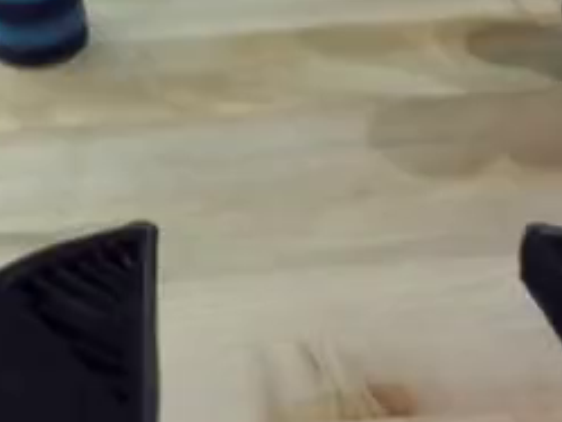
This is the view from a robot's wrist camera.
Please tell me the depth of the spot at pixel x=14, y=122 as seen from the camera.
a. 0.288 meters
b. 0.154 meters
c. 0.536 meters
c
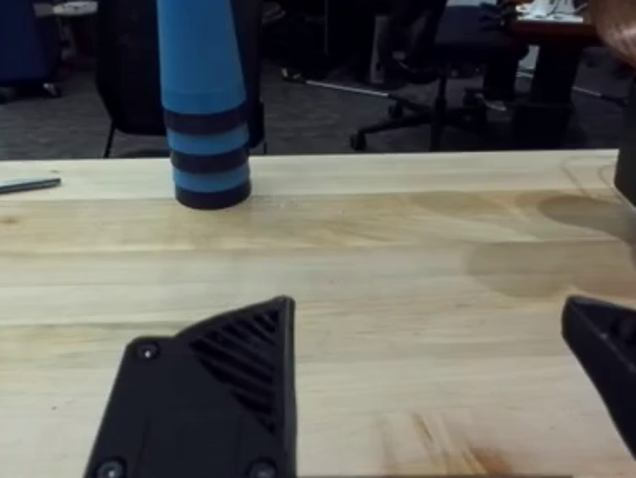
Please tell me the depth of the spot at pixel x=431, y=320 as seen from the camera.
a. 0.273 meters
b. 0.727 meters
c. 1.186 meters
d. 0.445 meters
d
